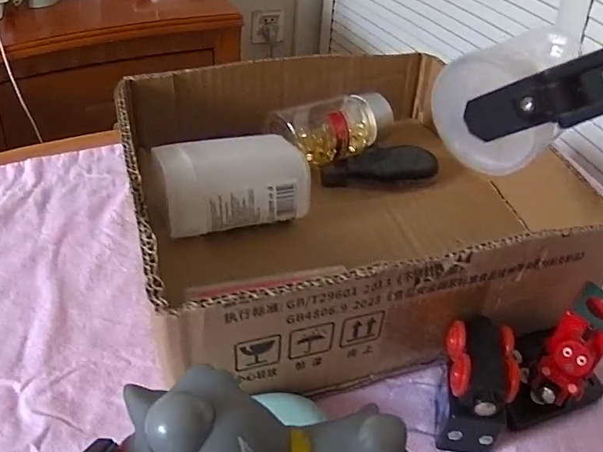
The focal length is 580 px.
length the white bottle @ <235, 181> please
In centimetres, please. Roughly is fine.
close to 8 centimetres
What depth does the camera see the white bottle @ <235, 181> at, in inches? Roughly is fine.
Somewhere near 12 inches.
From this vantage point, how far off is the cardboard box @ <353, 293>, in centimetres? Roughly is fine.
Depth: 24 centimetres.
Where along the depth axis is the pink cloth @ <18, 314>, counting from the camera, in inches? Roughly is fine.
The depth is 13 inches.
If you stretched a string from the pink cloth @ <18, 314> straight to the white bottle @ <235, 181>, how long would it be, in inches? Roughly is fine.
Straight line: 6 inches.
